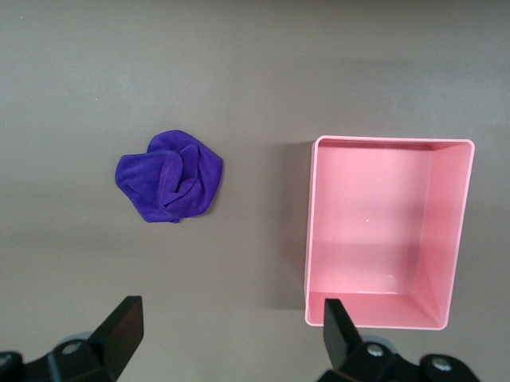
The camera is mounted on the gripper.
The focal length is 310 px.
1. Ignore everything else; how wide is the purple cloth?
17.9 centimetres
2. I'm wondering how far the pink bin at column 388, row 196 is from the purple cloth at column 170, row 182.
Around 39.8 centimetres.
